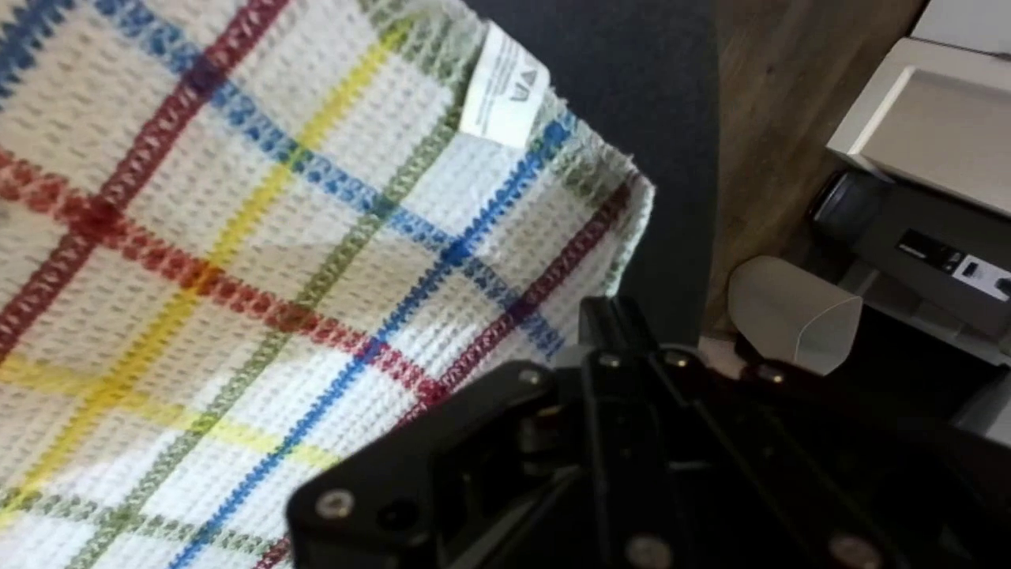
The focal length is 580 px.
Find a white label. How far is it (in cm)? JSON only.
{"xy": [505, 88], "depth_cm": 17.0}
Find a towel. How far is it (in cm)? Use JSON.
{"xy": [261, 261], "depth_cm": 16.0}
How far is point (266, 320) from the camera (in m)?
0.17
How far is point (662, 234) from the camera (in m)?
0.23
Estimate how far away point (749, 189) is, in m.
1.33
